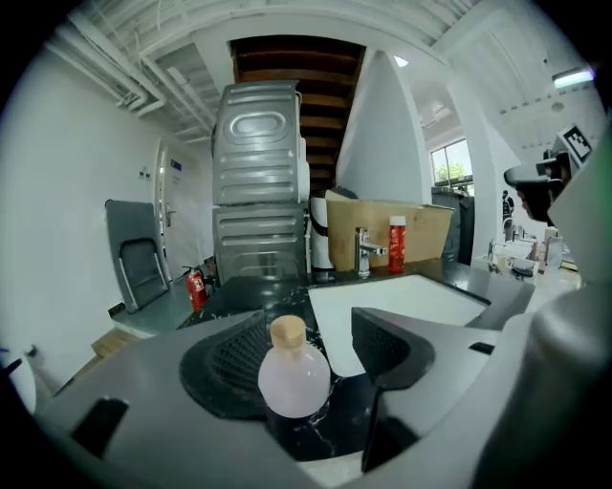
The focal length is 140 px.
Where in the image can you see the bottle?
(294,377)

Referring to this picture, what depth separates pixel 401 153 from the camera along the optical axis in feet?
2.931

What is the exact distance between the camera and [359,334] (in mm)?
79

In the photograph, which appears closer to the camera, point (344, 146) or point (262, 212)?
point (262, 212)

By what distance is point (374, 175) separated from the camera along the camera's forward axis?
1.296 meters

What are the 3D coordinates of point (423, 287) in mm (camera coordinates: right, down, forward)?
(361, 143, 370)

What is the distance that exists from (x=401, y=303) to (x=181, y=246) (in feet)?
8.197

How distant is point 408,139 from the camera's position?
786 mm

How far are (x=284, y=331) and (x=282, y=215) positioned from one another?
68.3 centimetres

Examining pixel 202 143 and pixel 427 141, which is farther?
pixel 427 141

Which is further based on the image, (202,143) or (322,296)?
(202,143)

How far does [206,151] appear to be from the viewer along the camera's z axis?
1914mm

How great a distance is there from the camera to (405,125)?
2.520 ft

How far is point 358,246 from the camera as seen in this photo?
50.9 cm

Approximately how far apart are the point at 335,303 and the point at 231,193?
71.6 centimetres

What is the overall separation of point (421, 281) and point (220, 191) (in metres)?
0.985

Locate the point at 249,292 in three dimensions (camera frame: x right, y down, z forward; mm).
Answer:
(-176, 152, 403)

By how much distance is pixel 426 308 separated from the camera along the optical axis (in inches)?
10.96
